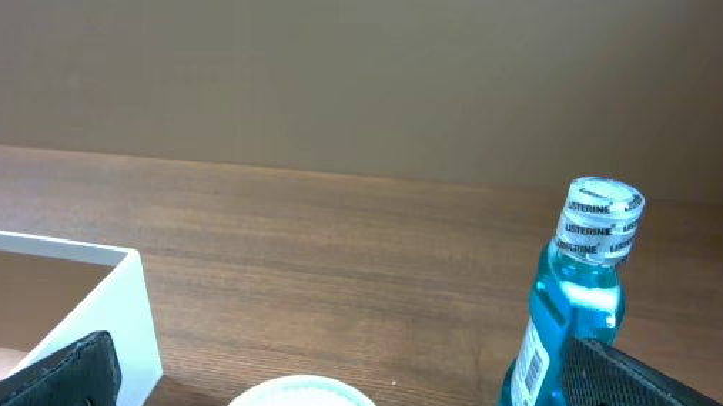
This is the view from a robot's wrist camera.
How far does the point at <666, 134> sit from the point at <332, 53> in centimetres? Round it. ~42 cm.
How far does the point at <72, 168> sit from the point at <628, 73> in centimetres? Round it. ~70 cm.
How far does the point at <30, 175> sit from the point at <250, 47> in centimetres? Round it. ~33 cm.
Work out how far the point at <72, 168> is from the camera's viewpoint. Answer in centimetres. Round it. ~60 cm.
Need depth of the point at <332, 53> from the camera. Answer in centimetres. Round it. ~56 cm.
